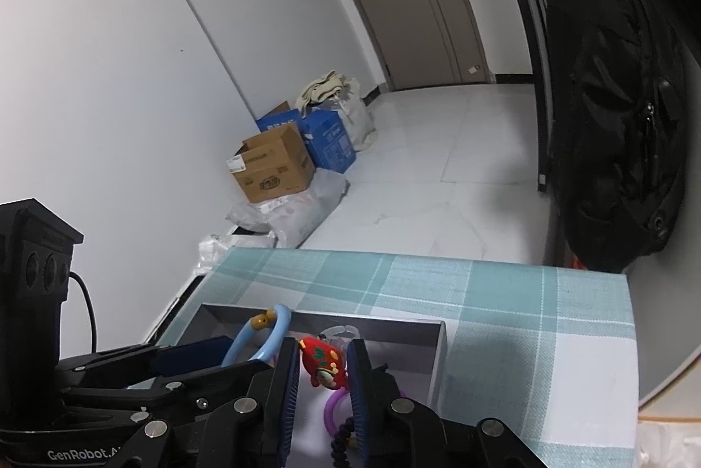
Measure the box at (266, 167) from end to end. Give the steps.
Actual size ≈ 29.0 cm
Edge pixels: (236, 180), (307, 151)
Size in the image = √((307 − 236)² + (180 − 151)²) = 77 px
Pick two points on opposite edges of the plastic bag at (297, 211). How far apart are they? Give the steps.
Actual size ≈ 38.7 cm
Edge pixels: (254, 231), (345, 190)
Size in the image = √((345 − 254)² + (231 − 190)²) = 100 px
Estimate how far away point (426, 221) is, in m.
0.906
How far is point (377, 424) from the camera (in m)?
0.072
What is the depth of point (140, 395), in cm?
9.3
